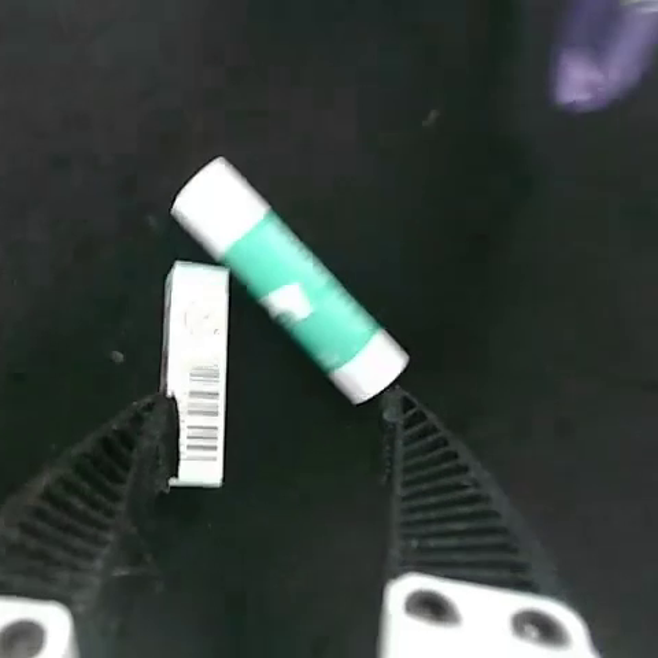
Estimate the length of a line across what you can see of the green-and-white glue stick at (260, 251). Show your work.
Actual span ≈ 8.0 cm
Edge pixels: (191, 178), (388, 384)
Apparent span = √((388 - 191)² + (384 - 178)²) = 285 px
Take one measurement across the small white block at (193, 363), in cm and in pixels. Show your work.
Actual span ≈ 5.9 cm
Edge pixels: (190, 485), (197, 263)
Apparent span = √((197 - 190)² + (485 - 263)²) = 222 px
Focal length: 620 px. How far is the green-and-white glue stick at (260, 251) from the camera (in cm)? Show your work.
Distance = focal length × actual span / apparent span = 620 × 8.0 / 285 = 17.4 cm
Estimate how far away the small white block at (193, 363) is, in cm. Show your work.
Distance = focal length × actual span / apparent span = 620 × 5.9 / 222 = 16.5 cm
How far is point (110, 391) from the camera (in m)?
0.171
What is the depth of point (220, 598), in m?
0.166
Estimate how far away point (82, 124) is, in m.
0.183
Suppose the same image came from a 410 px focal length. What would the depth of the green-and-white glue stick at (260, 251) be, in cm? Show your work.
Distance = focal length × actual span / apparent span = 410 × 8.0 / 285 = 11.5 cm
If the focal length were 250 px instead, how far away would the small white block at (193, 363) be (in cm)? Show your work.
Distance = focal length × actual span / apparent span = 250 × 5.9 / 222 = 6.6 cm
